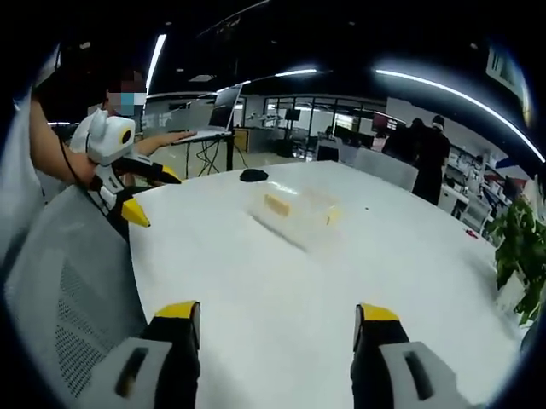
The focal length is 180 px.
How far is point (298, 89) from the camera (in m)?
4.747
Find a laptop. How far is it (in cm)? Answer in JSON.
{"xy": [226, 98], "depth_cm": 73.5}
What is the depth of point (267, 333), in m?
0.178
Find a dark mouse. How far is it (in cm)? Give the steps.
Location: (251, 175)
Endpoints: (240, 175), (268, 175)
Apparent size = 268 - 240 = 28 px
Physical size ≈ 10.1 cm
Distance = focal length * physical size / apparent size = 180 * 10.1 / 28 = 64.9 cm
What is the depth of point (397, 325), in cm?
6.6
